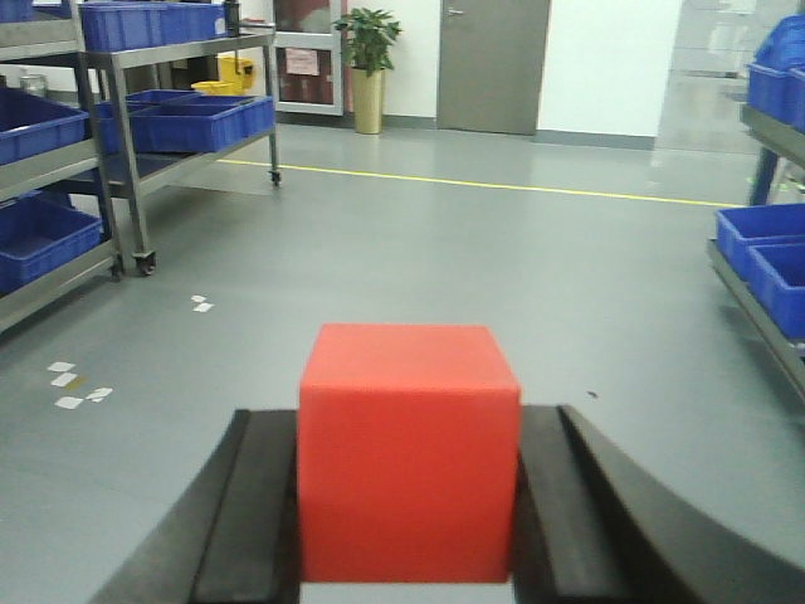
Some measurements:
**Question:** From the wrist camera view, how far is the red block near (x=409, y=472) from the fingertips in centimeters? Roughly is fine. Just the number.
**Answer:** 3

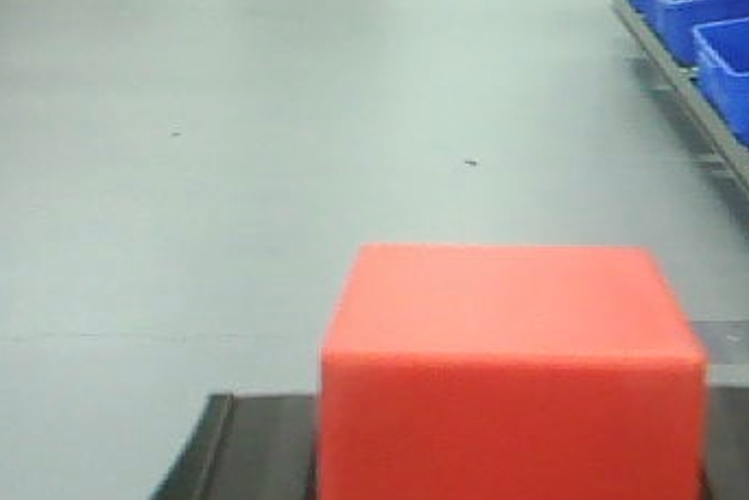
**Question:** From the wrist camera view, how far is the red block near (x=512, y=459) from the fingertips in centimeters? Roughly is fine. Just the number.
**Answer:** 1

